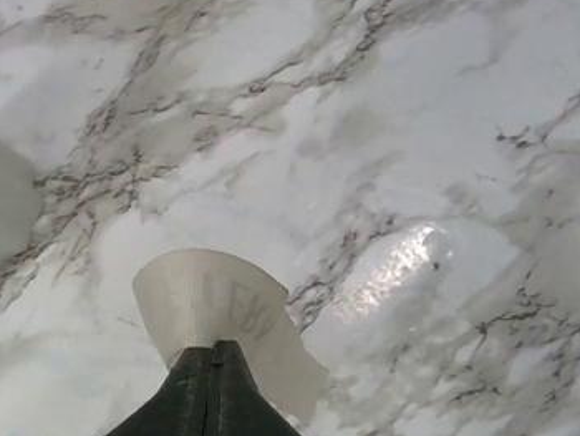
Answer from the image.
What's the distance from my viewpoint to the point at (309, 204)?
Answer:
334 mm
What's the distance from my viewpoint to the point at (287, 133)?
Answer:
344 mm
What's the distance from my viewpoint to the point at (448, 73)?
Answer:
337 mm
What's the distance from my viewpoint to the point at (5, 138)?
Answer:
373 mm
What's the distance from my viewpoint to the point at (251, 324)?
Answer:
171 mm
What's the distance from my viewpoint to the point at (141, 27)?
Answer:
374 mm
